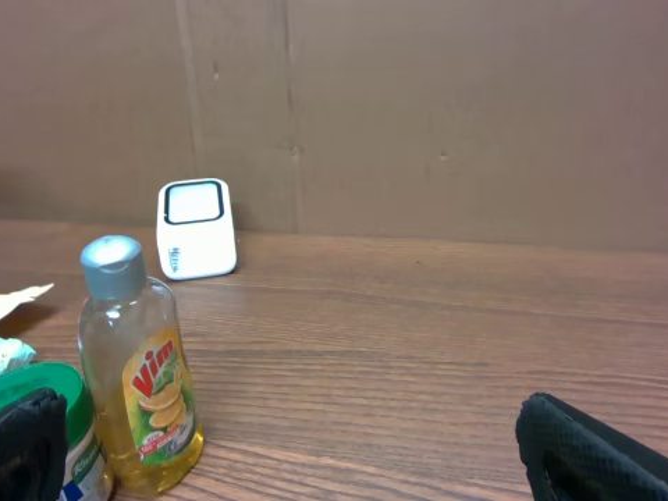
[request] Depth of the surface at (359, 281) from the viewer (centimeters)? Leave out the unit.
[reply] 52.5
[request] Which is nearer to the camera, would you say: the surface at (116, 287) or the surface at (320, 411)?
[reply] surface at (116, 287)
[request] Tell me how far into the scene the surface at (91, 358) sits, measured from the camera. (Unit: centimeters) Leave out the unit.
[reply] 24.1
[request] As seen in the photo, which lies farther from the camera: the surface at (226, 361) or the surface at (500, 458)?
[reply] surface at (226, 361)
[request] I'd like the distance from the camera to the surface at (599, 45). (Unit: centimeters) Leave out the unit.
[reply] 48.9
[request] how far between the surface at (226, 361) and the surface at (599, 45)
(Unit: centimeters) Leave out the unit.
[reply] 49.7
